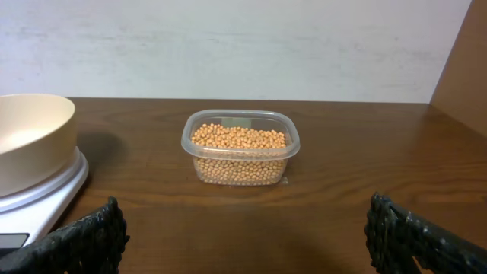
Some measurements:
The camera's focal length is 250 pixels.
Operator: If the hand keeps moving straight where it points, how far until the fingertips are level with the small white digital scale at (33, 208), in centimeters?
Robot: 14.3 cm
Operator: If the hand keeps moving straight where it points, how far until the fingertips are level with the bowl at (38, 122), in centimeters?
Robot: 24.8 cm
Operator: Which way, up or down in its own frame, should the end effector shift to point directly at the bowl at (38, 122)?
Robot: down
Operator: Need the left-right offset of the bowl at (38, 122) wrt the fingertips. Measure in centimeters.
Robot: 28.9 cm left
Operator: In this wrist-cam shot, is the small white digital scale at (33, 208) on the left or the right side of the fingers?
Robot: left
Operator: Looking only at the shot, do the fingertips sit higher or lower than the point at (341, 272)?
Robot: higher
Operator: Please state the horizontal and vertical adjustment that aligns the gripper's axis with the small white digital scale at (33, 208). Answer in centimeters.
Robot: 23.5 cm left / 11.7 cm down
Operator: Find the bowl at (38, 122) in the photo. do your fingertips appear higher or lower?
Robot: lower
